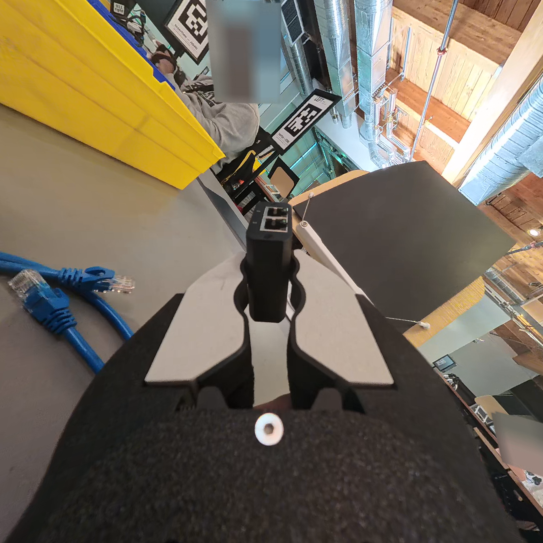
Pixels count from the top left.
### Estimate depth: the point at (190, 176). Give it in cm.
Approximately 40.2 cm

### Looking at this photo, what's the depth of the point at (517, 262) (cm)?
Approximately 410.4 cm

### The point at (349, 434) or the point at (114, 288): which one is nearer the camera?
The point at (349, 434)

